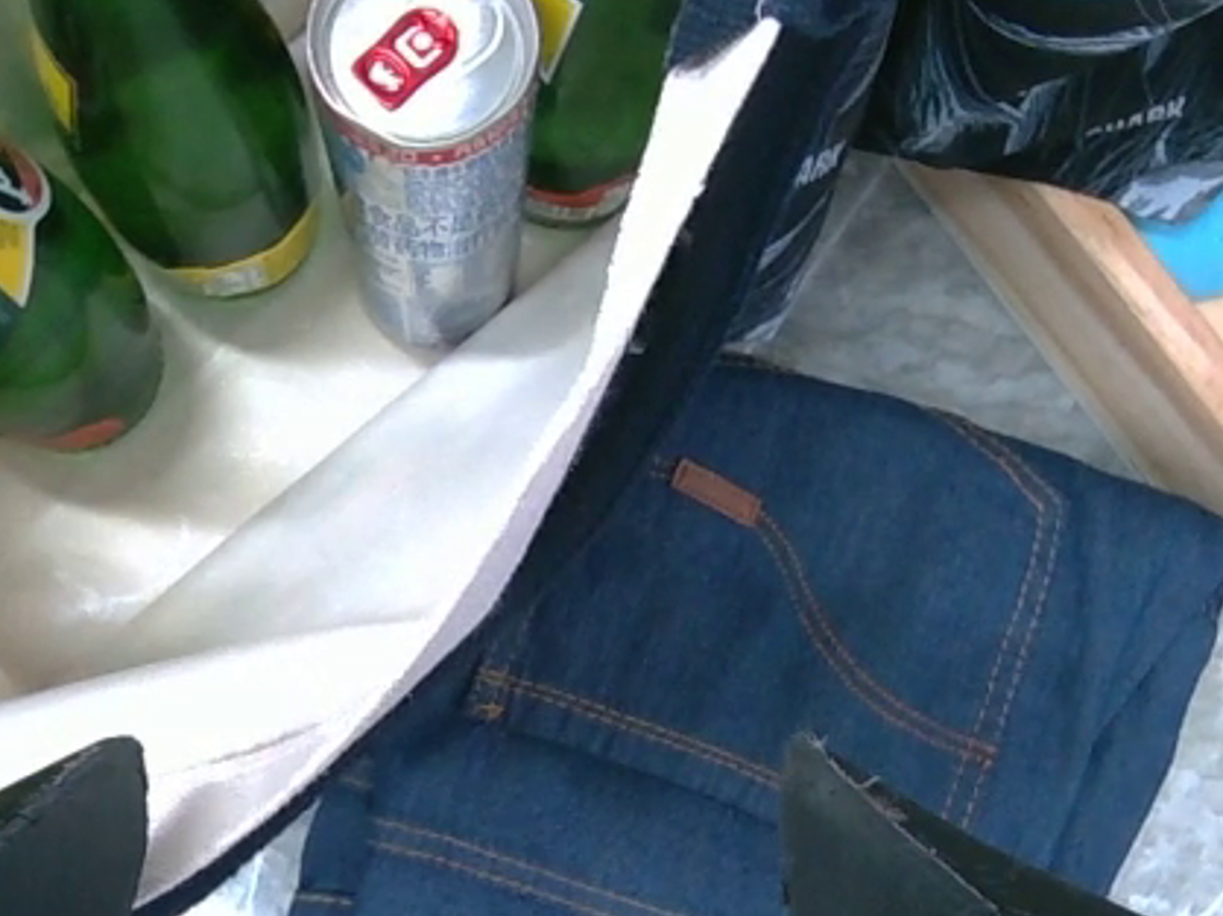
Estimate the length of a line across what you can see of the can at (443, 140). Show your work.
True size: about 4.7 cm
Opposite edges: (326, 140), (528, 140)
Size in the image = 528 - 326 = 202 px
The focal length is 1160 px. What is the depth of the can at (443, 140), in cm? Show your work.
Distance from the camera = focal length * true size / size in the image = 1160 * 4.7 / 202 = 27.0 cm
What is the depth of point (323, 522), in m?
0.33
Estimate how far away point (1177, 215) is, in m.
0.35
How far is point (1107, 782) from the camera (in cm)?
34.9
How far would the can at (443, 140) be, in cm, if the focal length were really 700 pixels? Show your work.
Distance from the camera = focal length * true size / size in the image = 700 * 4.7 / 202 = 16.3 cm
